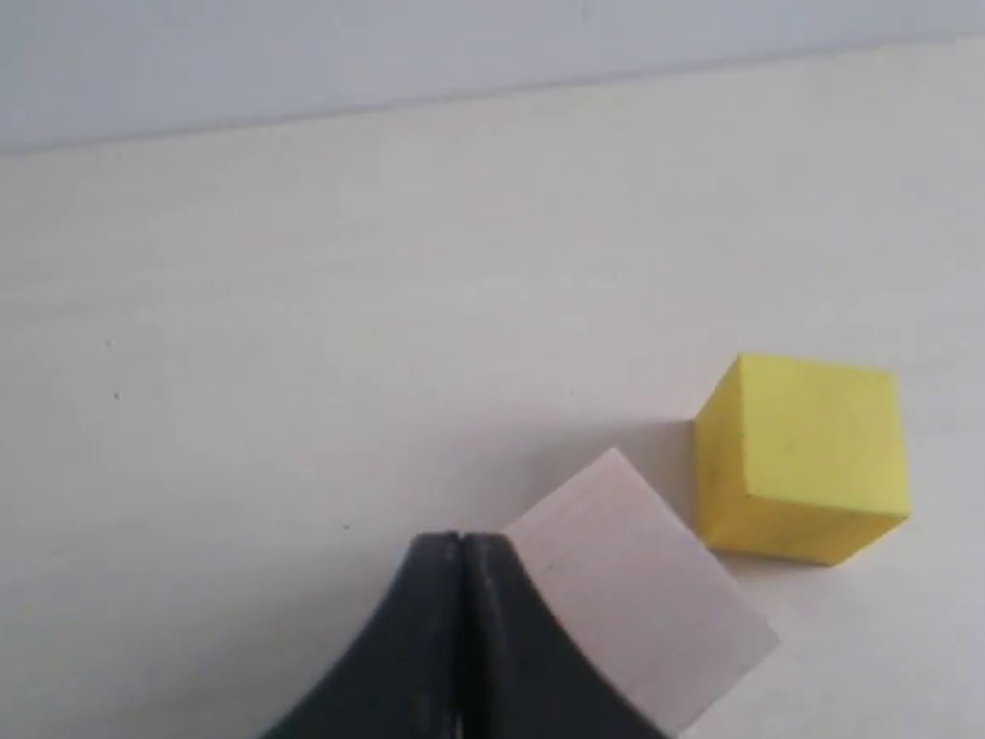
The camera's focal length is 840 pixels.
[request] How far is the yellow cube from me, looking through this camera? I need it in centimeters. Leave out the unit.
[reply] 31.1
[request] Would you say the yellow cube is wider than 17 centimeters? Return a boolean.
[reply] False
